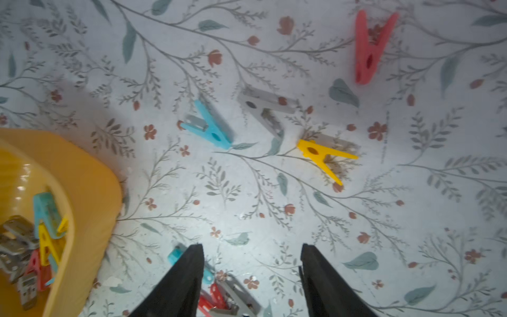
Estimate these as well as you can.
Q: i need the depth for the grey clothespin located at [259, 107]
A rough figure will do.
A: 17 cm
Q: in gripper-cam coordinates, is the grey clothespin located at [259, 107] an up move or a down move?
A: Up
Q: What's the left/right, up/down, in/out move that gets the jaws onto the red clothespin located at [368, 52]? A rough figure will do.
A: Right 10 cm, up 9 cm, forward 11 cm
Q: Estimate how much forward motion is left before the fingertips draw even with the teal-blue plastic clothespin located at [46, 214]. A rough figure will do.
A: 10 cm
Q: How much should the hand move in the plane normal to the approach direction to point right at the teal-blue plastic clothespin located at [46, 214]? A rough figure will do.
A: Left 25 cm, down 7 cm
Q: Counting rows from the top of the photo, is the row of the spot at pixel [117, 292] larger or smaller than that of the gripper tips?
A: Larger
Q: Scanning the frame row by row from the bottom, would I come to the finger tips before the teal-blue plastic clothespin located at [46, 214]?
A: Yes
